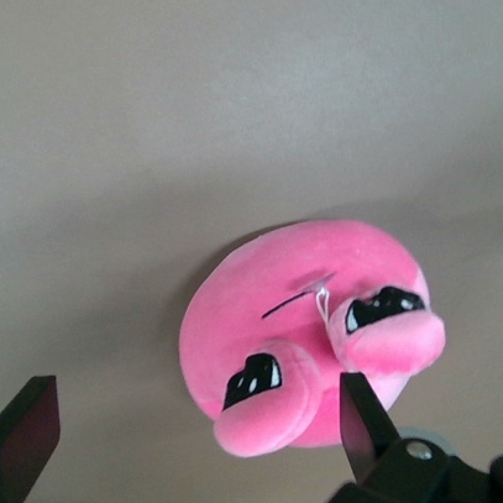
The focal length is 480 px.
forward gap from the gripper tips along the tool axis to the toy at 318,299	10.9 centimetres
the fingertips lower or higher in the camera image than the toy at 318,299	Lower
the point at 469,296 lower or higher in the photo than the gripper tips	Higher
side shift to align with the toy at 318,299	Right by 6.1 centimetres
